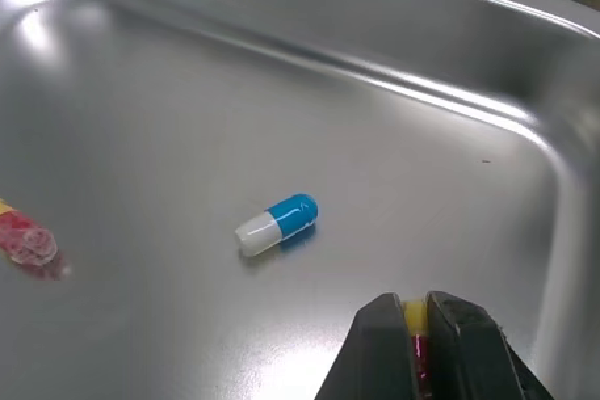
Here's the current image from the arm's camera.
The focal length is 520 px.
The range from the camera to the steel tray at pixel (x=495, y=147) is 0.135 metres.
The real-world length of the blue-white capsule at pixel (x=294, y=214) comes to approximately 0.019 metres.
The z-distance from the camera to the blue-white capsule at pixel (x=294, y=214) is 0.109 metres.
